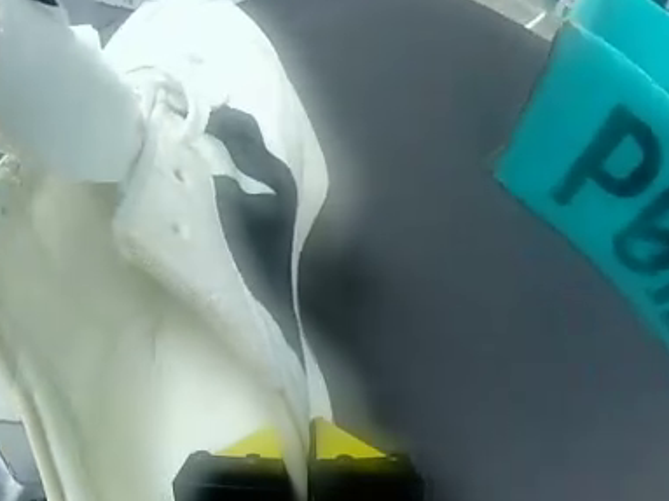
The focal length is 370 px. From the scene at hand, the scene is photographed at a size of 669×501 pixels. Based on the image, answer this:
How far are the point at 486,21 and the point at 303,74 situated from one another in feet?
0.907

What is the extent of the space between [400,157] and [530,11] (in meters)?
2.535

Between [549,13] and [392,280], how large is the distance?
2755 millimetres

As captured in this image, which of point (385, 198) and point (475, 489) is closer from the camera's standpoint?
point (475, 489)

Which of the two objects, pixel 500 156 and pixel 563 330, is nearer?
pixel 563 330

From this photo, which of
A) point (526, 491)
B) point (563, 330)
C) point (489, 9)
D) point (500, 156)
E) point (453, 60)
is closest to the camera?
point (526, 491)

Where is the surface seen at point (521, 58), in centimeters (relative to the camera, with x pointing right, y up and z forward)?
(22.9, 23.6, 36.1)

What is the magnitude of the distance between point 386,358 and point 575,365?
146 millimetres

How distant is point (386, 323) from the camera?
235 mm

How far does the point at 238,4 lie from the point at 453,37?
28.2 centimetres

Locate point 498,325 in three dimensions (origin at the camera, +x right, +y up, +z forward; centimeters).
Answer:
(11.4, -4.9, 23.3)

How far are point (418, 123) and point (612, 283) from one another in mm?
217

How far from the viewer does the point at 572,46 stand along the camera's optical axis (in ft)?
0.504

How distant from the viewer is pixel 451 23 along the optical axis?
1.266 feet

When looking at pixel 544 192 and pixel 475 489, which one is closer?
pixel 475 489

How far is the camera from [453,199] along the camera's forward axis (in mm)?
274

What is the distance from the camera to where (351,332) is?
0.764ft

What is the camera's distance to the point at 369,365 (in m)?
0.224

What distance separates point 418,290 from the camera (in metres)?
0.244

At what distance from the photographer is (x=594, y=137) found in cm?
18.2

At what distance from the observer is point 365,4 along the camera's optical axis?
401 millimetres

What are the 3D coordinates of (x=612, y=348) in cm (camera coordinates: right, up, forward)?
(22.2, -7.0, 22.3)

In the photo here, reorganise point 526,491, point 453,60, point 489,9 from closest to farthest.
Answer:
1. point 526,491
2. point 453,60
3. point 489,9
